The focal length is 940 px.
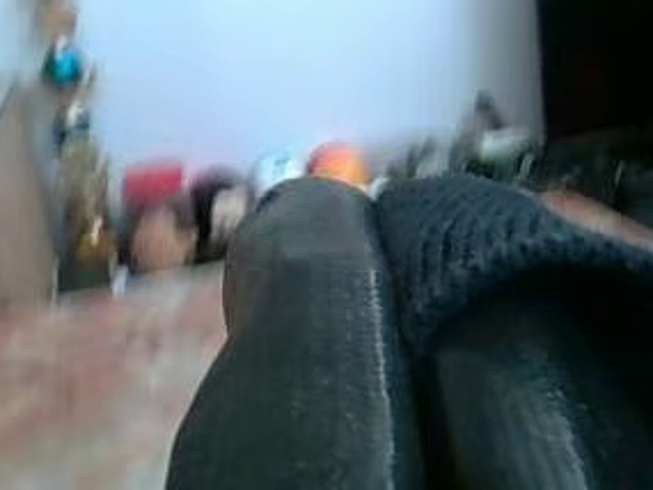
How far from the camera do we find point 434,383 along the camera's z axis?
6.4 centimetres

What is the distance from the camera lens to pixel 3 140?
102.7 cm

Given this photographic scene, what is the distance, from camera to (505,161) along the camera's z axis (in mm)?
1543

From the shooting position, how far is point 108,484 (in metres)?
0.56

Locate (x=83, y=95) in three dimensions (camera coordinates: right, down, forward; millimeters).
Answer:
(-364, -226, 1377)

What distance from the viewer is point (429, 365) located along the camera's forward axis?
6.5 centimetres

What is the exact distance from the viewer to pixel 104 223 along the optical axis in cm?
134.9

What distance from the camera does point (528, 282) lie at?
0.07 m

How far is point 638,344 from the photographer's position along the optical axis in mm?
67

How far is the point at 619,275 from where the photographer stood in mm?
65
